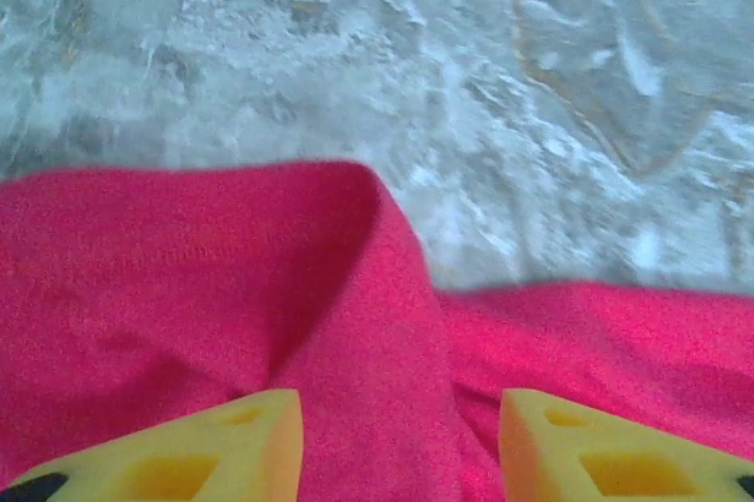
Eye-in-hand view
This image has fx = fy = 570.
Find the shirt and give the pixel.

(141, 279)

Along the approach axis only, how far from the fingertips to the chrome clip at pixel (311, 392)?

I can't spot any chrome clip.

